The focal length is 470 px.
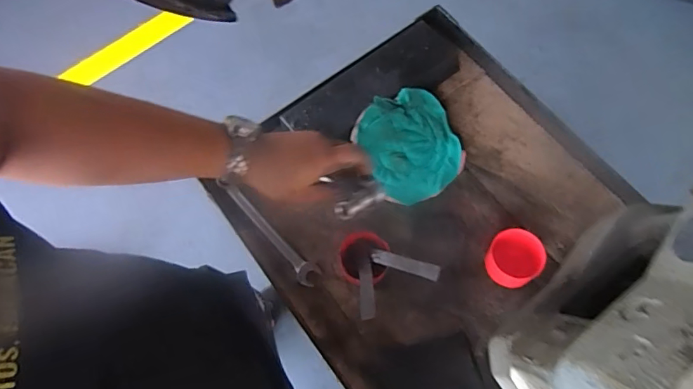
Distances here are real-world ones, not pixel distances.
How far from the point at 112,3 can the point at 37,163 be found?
220.5cm

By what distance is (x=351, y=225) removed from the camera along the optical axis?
2.150 feet

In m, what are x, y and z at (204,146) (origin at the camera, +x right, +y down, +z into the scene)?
(-0.143, -0.049, 0.469)

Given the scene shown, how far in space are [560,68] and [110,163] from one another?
1.813 metres

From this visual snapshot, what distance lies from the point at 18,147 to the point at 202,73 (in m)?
1.541

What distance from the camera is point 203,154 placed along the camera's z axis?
470mm

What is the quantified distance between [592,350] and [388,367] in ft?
1.551

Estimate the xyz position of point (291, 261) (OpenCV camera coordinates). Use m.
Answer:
(-0.074, 0.091, 0.624)

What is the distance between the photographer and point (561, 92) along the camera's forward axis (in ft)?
6.016

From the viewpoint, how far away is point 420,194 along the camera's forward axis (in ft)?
2.175

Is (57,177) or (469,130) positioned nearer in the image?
(57,177)

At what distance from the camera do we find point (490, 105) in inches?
28.13

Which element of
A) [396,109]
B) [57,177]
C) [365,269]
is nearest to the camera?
[57,177]

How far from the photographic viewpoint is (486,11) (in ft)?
6.126

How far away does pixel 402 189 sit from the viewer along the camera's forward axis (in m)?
0.670

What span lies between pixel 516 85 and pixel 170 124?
504mm

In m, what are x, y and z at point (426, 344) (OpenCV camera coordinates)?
(0.102, 0.192, 0.596)

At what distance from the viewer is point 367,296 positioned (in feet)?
1.777

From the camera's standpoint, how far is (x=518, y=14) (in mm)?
1856

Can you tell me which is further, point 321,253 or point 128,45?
point 128,45

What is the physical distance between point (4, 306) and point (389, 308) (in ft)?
1.521

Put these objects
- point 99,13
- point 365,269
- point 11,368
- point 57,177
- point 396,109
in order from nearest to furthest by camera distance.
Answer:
point 11,368, point 57,177, point 365,269, point 396,109, point 99,13

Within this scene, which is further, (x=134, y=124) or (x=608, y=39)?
(x=608, y=39)
